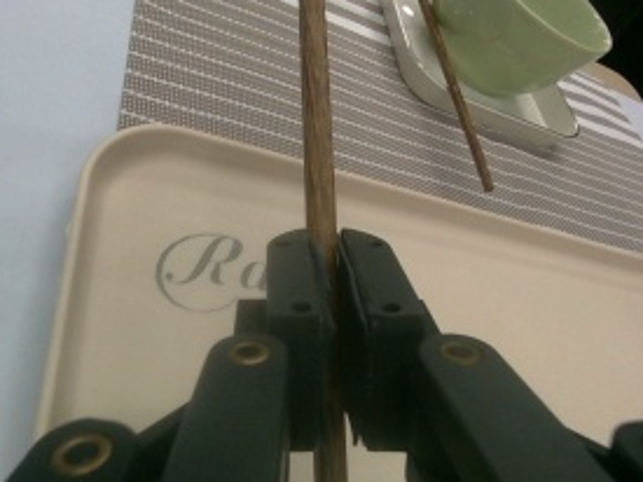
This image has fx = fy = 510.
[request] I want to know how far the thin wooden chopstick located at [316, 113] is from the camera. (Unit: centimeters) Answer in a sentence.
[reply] It's 11.2 centimetres away.
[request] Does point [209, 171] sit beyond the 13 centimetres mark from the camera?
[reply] yes
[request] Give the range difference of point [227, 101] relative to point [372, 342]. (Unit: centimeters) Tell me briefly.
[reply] 15.2 centimetres, approximately.
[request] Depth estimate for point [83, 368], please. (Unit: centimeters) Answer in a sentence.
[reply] Point [83, 368] sits about 13.5 centimetres away.
